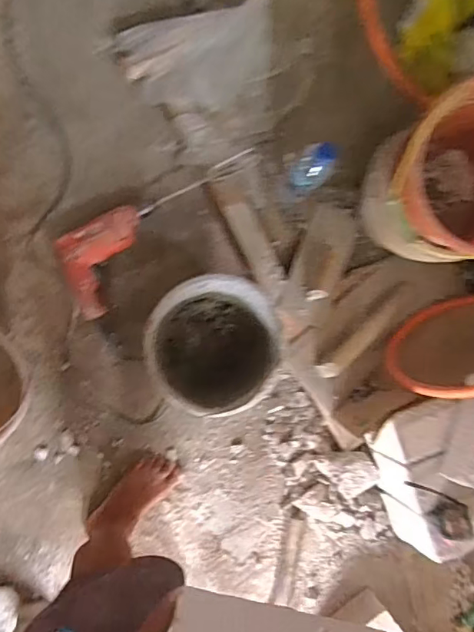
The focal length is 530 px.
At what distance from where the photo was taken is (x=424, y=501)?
1.004 metres

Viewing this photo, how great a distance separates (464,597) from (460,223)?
84.9 centimetres

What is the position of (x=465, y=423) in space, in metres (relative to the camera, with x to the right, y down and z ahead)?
(0.426, 0.203, 0.993)

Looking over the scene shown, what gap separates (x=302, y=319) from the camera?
1.129 metres

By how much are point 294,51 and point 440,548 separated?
1.088m

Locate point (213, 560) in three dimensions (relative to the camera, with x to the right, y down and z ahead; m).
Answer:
(-0.052, 0.542, 1.122)

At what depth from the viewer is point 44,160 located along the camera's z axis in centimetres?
108.0

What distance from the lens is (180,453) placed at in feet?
3.656

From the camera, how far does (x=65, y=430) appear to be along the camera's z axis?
3.483 feet

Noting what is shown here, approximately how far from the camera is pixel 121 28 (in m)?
1.117

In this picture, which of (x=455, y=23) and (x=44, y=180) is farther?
(x=455, y=23)

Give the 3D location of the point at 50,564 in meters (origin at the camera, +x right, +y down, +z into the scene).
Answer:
(-0.394, 0.524, 1.053)

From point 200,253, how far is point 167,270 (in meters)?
0.078

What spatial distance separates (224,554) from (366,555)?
331mm

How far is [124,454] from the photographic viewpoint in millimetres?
1092

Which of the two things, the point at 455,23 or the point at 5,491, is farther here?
the point at 455,23

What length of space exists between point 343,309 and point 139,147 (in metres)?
0.546

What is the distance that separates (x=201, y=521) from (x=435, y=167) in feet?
2.864

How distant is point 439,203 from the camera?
110.1 centimetres

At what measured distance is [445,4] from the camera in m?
1.181
